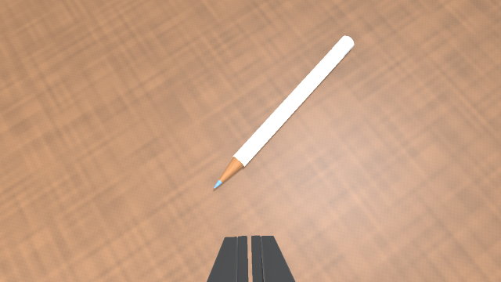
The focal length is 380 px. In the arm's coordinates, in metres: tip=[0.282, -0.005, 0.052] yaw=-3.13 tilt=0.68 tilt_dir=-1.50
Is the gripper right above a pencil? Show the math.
Pencil: pixel (287, 107)
Going straight down, the gripper lands at: (258, 249)
Offset right in the image ≈ 0.020 m
Offset up in the image ≈ 0.074 m
Image right, in the arm's axes = (cos(yaw), sin(yaw)) = (cos(-3.13), sin(-3.13)) = (-1.000, -0.012)
Image up, in the arm's axes = (-sin(yaw), cos(yaw)) = (0.012, -1.000)
Move = offset right * image right + offset up * image up = 0.020 * (-1.000, -0.012) + 0.074 * (0.012, -1.000) = (-0.019, -0.074) m
Target = tip + move = (0.282, -0.005) + (-0.019, -0.074) = (0.263, -0.079) m
Distance to move = sqrt((-0.019)^2 + (-0.074)^2) = 0.076 m
Lined up (within 0.02 m)? 0.076 >= 0.02, so no
